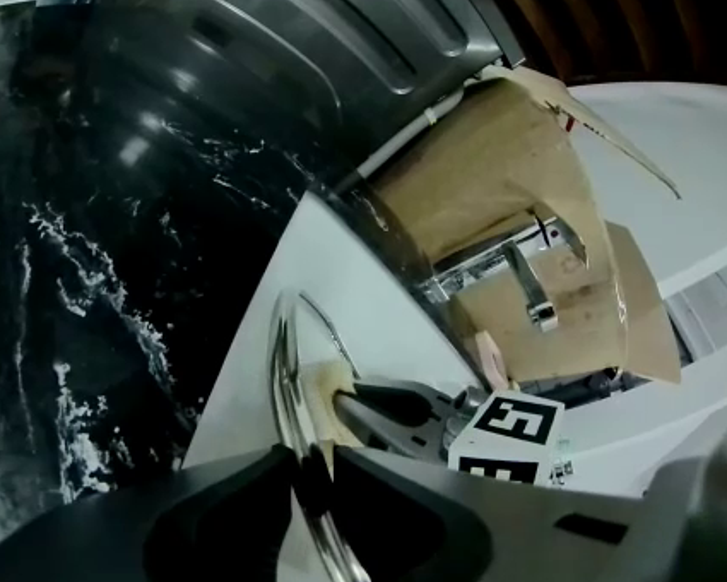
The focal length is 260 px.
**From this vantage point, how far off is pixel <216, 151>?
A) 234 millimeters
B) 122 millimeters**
B)

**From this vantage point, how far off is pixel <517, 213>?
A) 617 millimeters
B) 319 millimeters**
B)

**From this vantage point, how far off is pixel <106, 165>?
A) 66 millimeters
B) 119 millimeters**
A)

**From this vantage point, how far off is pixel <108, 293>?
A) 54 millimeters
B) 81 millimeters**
A)

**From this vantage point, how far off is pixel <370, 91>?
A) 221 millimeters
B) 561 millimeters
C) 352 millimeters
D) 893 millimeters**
C)

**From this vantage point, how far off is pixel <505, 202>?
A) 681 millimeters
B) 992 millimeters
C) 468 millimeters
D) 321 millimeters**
D)

